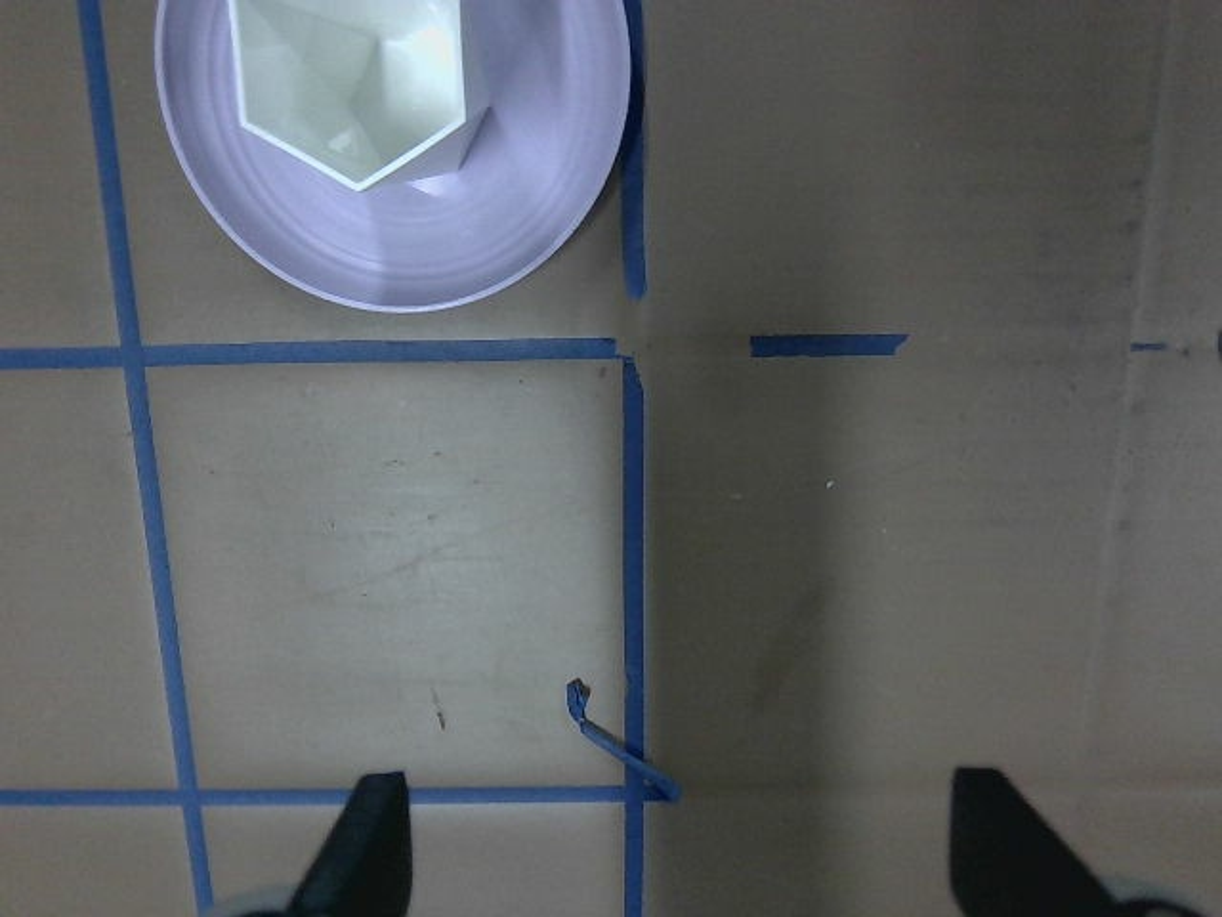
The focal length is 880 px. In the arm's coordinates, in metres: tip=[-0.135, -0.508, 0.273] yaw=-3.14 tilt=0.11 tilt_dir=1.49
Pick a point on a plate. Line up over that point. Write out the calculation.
Plate: pixel (447, 239)
Spot straight below the gripper: (646, 455)
Offset right in the image ≈ -0.091 m
Offset up in the image ≈ 0.103 m
Image right, in the arm's axes = (cos(yaw), sin(yaw)) = (cos(-3.14), sin(-3.14)) = (-1.000, -0.002)
Image up, in the arm's axes = (-sin(yaw), cos(yaw)) = (0.002, -1.000)
Move = offset right × image right + offset up × image up = -0.091 × (-1.000, -0.002) + 0.103 × (0.002, -1.000) = (0.091, -0.103) m
New position = tip + move = (-0.135, -0.508) + (0.091, -0.103) = (-0.044, -0.611) m
Length of the move = √(0.091² + (-0.103)²) = 0.137 m
Lined up already (within 0.02 m)? 0.137 ≥ 0.02, so no
